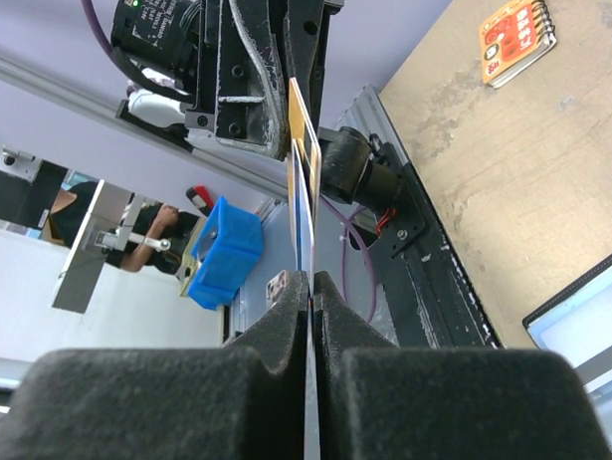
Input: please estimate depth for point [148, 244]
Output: roughly 172.9 centimeters
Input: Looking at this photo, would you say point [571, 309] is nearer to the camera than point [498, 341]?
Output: yes
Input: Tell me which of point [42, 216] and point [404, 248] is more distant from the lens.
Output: point [42, 216]
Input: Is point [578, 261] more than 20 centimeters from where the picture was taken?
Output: yes
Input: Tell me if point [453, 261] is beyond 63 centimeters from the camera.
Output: no
